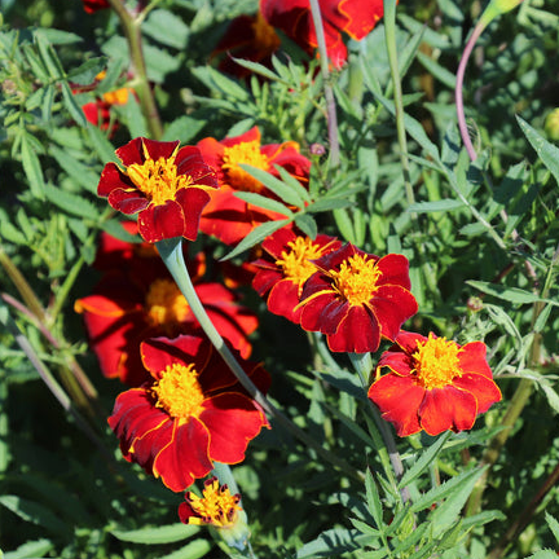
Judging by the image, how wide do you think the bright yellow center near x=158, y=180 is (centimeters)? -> 1.5 cm.
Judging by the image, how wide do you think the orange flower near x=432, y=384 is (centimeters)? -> 2.9 cm.
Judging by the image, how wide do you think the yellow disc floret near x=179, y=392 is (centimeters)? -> 1.4 cm.
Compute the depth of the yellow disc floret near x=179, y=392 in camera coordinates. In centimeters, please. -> 35.7 cm.
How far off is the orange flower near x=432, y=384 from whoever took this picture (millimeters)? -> 321 mm.
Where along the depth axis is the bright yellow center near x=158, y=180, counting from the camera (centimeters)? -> 32.3 cm.
